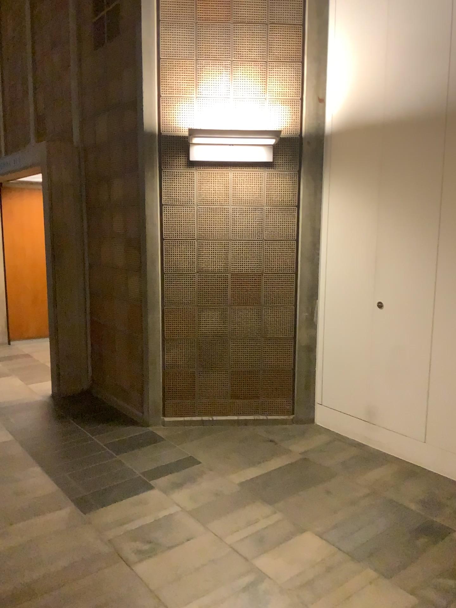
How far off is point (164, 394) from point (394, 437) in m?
1.72

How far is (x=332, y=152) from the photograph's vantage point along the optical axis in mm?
3650

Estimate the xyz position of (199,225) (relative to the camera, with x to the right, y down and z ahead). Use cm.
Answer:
(-21, -53, 376)

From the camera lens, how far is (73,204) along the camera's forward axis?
4488 mm

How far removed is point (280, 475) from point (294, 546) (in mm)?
706

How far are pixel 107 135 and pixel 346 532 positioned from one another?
343 centimetres

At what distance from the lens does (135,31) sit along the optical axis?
363 centimetres

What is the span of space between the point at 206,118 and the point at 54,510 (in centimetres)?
272

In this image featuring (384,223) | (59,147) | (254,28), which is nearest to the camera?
(384,223)

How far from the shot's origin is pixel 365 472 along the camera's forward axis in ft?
10.4

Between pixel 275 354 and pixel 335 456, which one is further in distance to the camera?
pixel 275 354

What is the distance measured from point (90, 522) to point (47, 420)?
156cm

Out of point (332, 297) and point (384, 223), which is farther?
point (332, 297)

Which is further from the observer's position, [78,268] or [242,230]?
[78,268]

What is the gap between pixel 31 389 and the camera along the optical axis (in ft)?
15.7

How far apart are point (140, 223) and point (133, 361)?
111cm

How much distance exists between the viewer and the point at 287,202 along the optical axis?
3.78m

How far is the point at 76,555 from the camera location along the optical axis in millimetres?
2348

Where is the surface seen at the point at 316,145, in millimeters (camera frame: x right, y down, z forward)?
(651, -1117, 3699)

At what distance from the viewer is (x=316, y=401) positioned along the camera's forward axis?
3.96 m

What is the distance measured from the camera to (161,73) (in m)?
3.58

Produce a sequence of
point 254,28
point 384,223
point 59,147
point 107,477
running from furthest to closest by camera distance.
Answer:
point 59,147 → point 254,28 → point 384,223 → point 107,477

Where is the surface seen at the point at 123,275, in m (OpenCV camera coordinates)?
(-0.85, -0.18, 4.14)
